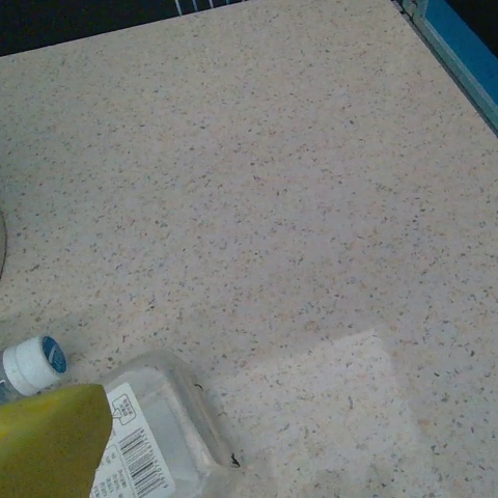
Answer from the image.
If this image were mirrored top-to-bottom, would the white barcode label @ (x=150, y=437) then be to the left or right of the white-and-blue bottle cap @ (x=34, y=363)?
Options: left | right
right
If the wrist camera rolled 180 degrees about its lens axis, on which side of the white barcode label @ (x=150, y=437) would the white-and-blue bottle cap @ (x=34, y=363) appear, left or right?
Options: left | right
right
